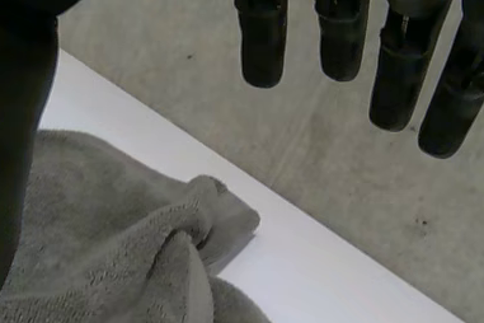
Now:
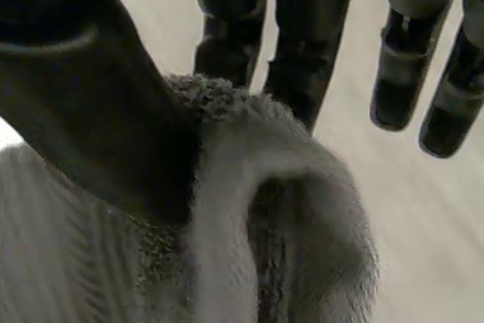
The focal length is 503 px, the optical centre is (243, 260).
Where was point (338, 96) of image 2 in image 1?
out of view
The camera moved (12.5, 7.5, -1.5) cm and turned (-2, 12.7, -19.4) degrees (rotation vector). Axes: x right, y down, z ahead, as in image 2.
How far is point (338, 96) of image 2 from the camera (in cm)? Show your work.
Same point in image 1: out of view, so can't triangulate
Depth by eye ≈ 61.6 cm
